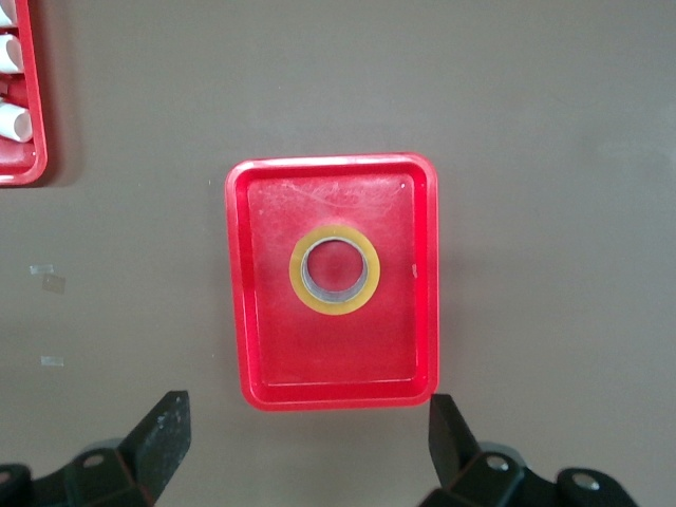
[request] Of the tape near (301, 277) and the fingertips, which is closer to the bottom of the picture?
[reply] the fingertips
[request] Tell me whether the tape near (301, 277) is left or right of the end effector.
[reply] left
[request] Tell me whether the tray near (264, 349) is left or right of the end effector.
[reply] left
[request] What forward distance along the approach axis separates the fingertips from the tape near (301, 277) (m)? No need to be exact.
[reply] 0.35 m
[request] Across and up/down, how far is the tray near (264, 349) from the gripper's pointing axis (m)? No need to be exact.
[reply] left by 0.09 m / down by 0.12 m
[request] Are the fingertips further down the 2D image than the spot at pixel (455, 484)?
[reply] no
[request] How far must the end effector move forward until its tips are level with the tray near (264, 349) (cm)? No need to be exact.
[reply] 40 cm
